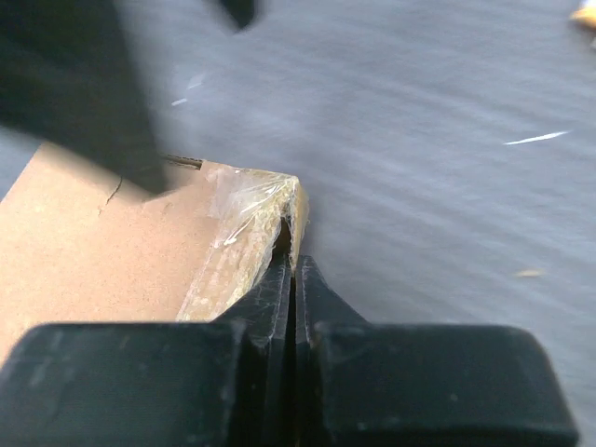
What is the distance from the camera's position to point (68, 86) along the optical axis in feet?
0.222

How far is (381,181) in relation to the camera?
0.556 ft

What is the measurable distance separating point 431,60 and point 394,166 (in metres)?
0.071

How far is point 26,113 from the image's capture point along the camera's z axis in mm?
74

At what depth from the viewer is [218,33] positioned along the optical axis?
0.234 m

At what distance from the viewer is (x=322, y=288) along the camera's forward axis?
106 mm

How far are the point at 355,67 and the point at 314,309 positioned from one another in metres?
0.159

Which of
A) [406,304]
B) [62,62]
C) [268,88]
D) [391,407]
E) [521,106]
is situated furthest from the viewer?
[268,88]

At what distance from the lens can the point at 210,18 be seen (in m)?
0.242

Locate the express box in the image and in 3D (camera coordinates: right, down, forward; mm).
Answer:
(102,242), at (-93, 9, 172)

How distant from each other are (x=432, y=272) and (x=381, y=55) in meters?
0.128

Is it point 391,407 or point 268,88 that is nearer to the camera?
point 391,407

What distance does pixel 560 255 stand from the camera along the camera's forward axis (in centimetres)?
14.3

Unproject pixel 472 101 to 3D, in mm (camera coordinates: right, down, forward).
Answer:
(87, -60, 181)

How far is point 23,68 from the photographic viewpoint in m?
0.065

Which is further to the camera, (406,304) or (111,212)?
(111,212)

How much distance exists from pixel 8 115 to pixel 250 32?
0.186m

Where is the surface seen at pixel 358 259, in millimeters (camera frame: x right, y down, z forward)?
(25, 15, 155)
